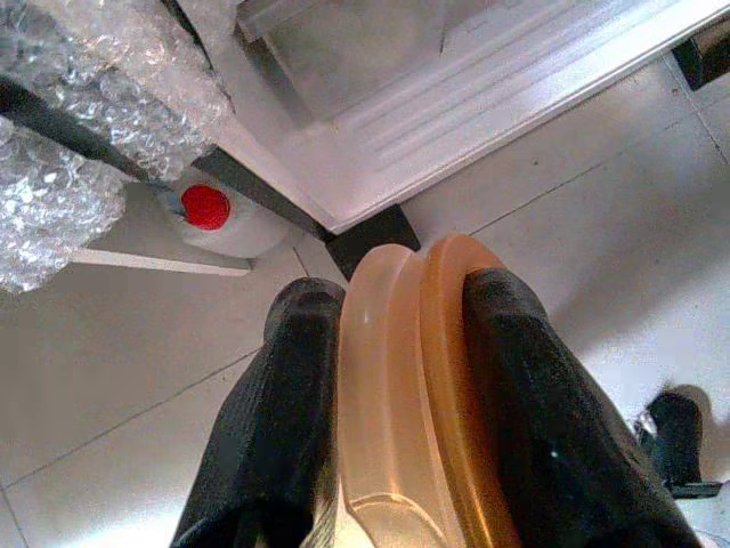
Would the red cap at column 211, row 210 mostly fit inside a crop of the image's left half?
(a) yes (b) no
(a)
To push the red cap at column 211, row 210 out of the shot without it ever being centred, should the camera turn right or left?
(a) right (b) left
(a)
